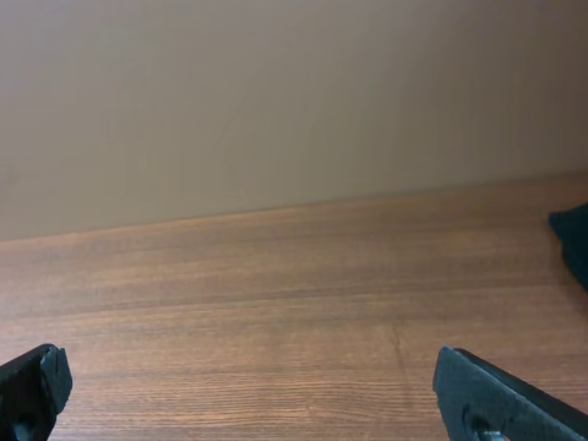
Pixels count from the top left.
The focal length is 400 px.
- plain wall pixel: (232, 110)
